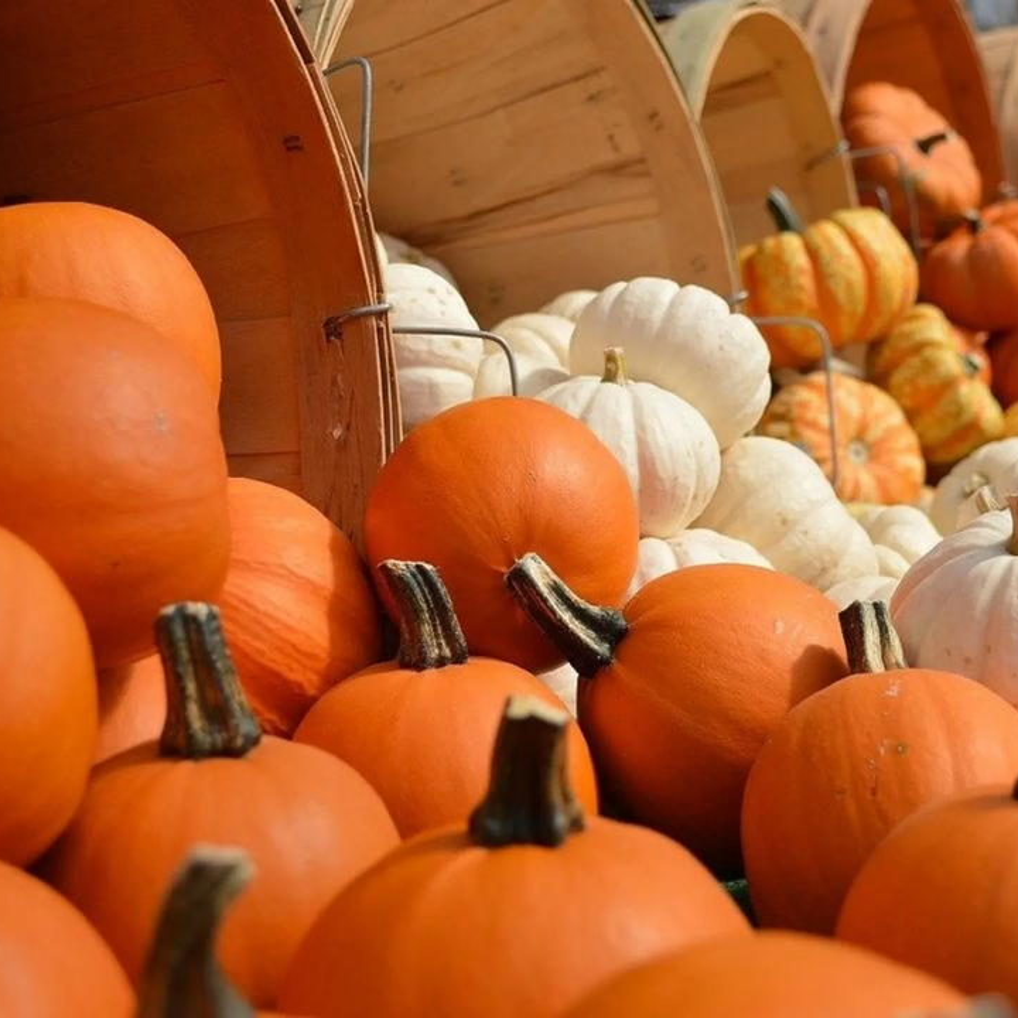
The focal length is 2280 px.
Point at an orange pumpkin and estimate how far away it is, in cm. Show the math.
Pixel: (224, 810)
Opposite edges: (156, 625), (272, 1003)
Size in pixels = √((272 - 156)² + (1003 - 625)²) = 395 px
True size ≈ 12.9 cm
Distance = focal length × true size / size in pixels = 2280 × 12.9 / 395 = 74.5 cm
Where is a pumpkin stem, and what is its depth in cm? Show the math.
Pixel: (528, 781)
Opposite edges: (521, 843), (537, 700)
Size in pixels = √((537 - 521)² + (843 - 700)²) = 144 px
True size ≈ 4.3 cm
Distance = focal length × true size / size in pixels = 2280 × 4.3 / 144 = 68.1 cm
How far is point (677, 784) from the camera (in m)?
0.919
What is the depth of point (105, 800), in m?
0.752
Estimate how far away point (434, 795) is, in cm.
84.1
